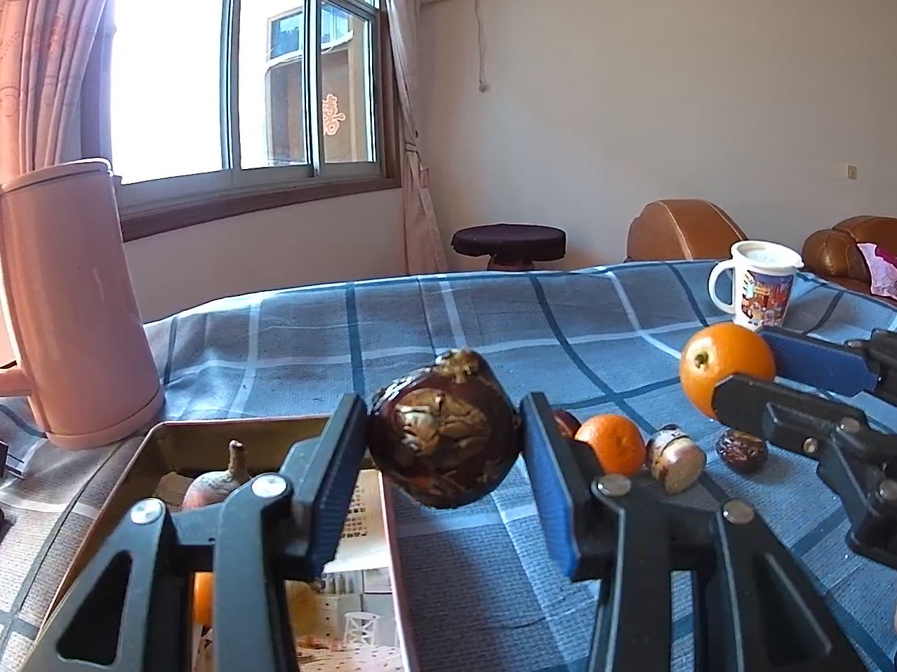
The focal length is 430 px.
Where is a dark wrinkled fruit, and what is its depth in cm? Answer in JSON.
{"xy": [444, 427], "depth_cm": 10.4}
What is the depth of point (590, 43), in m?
2.14
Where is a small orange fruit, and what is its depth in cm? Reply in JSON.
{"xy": [615, 440], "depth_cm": 22.2}
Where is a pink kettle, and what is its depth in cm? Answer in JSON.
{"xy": [85, 370], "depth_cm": 25.5}
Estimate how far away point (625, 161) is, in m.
2.29
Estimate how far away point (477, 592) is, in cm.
16.7
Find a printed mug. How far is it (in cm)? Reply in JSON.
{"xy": [763, 269], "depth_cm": 39.4}
